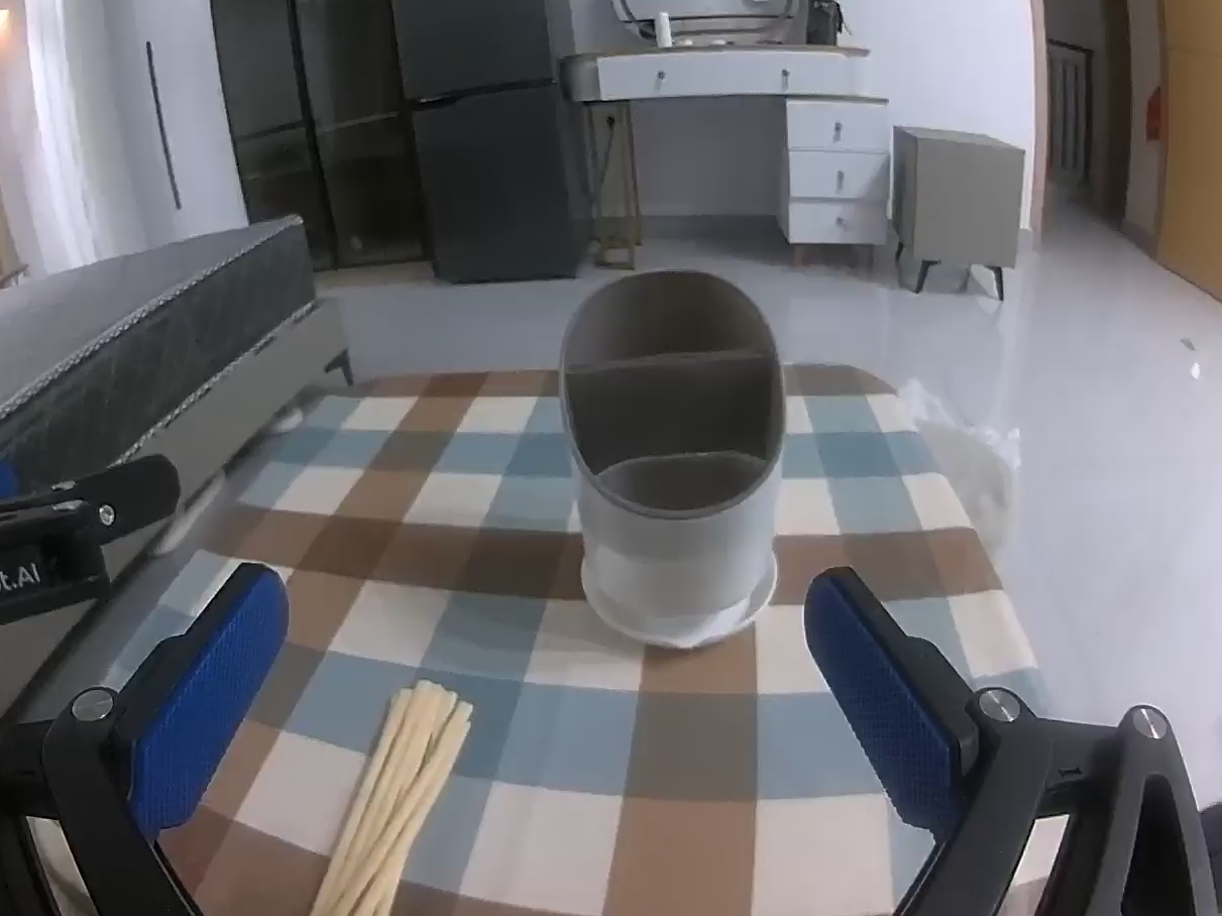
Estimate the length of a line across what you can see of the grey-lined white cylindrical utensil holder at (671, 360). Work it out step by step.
Real size ≈ 20.2 cm
Edges: (663, 271), (692, 645)
Size in the image = sqrt((692 - 663)^2 + (645 - 271)^2) = 375 px
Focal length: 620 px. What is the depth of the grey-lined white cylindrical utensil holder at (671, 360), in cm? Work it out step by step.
Distance from the camera = focal length * real size / size in the image = 620 * 20.2 / 375 = 33.4 cm
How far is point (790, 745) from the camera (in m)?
0.254
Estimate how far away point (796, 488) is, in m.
0.429
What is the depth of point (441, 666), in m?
0.328
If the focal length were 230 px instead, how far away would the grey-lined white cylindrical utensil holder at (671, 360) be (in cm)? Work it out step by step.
Distance from the camera = focal length * real size / size in the image = 230 * 20.2 / 375 = 12.4 cm
